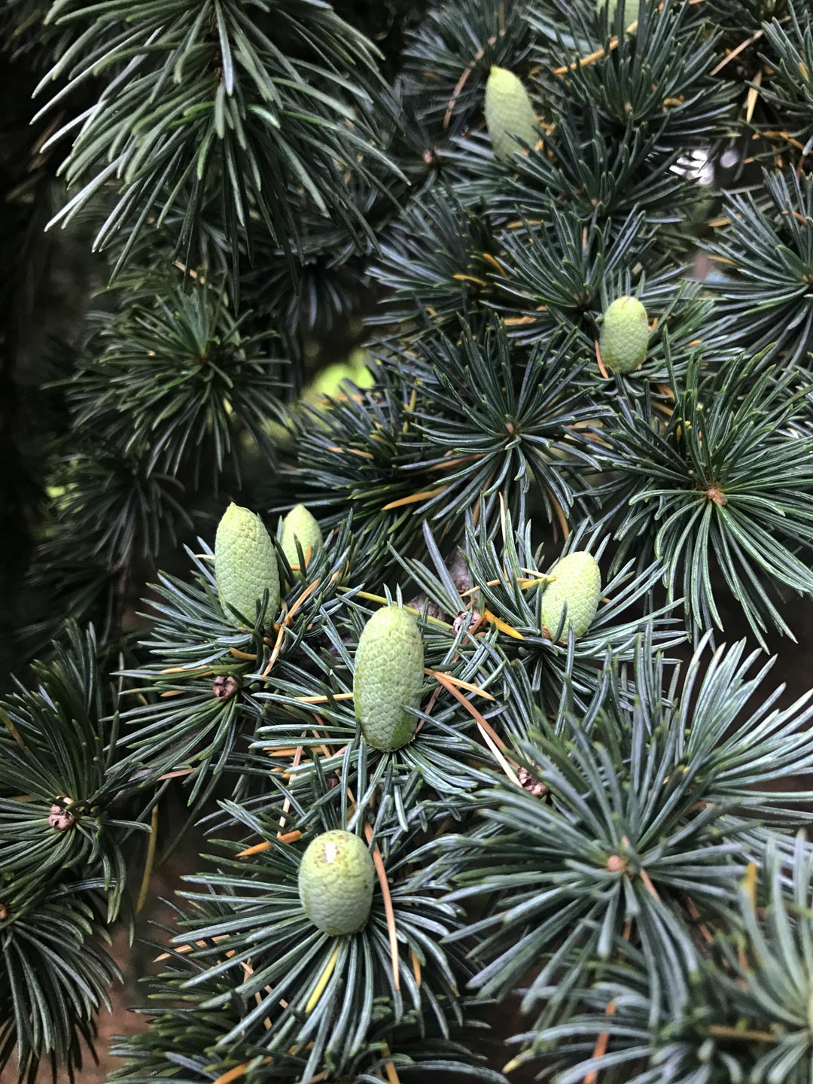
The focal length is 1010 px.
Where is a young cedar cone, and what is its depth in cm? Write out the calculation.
Location: (388, 677)
Endpoints: (385, 749), (393, 606)
Span in pixels = sqrt((393 - 385)^2 + (749 - 606)^2) = 143 px
Physical span: about 3.4 cm
Distance from the camera = focal length * physical span / span in pixels = 1010 * 3.4 / 143 = 24.0 cm
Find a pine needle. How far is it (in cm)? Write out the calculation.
Location: (386, 906)
Endpoints: (371, 826), (399, 989)
Span in pixels = sqrt((399 - 371)^2 + (989 - 826)^2) = 165 px
Physical span: about 3.7 cm
Distance from the camera = focal length * physical span / span in pixels = 1010 * 3.7 / 165 = 22.6 cm
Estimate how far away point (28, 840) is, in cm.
27.5
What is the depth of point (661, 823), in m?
0.207
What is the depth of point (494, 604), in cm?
26.8
